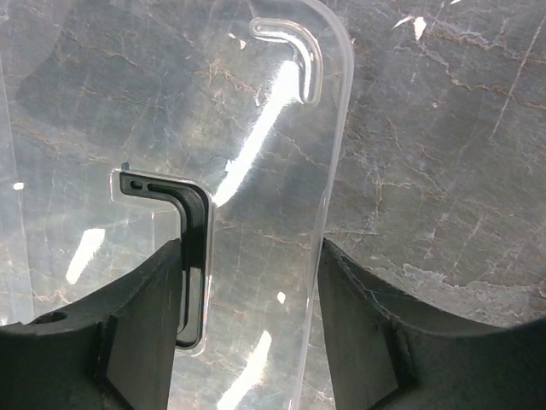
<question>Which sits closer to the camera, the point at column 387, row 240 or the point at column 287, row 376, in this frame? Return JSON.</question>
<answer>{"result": "point at column 387, row 240"}</answer>
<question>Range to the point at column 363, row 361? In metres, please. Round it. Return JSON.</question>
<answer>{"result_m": 0.09}</answer>
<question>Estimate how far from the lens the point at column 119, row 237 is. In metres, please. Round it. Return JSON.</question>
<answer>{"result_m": 0.20}</answer>
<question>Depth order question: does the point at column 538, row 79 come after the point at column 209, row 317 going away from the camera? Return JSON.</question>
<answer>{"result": false}</answer>
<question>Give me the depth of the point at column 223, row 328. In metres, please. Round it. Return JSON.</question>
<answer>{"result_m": 0.20}</answer>
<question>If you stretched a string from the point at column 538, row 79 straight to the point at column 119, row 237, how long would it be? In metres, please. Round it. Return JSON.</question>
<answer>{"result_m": 0.21}</answer>
